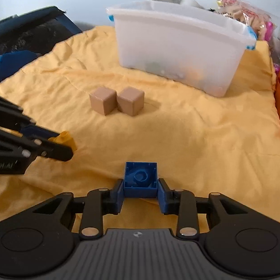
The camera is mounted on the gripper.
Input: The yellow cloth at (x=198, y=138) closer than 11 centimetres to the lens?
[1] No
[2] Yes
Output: 1
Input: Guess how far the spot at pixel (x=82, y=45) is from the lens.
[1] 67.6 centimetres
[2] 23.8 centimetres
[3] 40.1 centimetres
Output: 3
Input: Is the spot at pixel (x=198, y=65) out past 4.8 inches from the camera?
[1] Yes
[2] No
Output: 1
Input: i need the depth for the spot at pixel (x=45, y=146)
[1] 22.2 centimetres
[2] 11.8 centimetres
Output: 2
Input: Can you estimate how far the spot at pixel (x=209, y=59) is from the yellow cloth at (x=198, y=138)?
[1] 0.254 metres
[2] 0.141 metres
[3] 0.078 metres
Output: 2
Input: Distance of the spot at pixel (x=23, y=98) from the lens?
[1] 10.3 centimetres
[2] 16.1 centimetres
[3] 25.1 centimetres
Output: 3
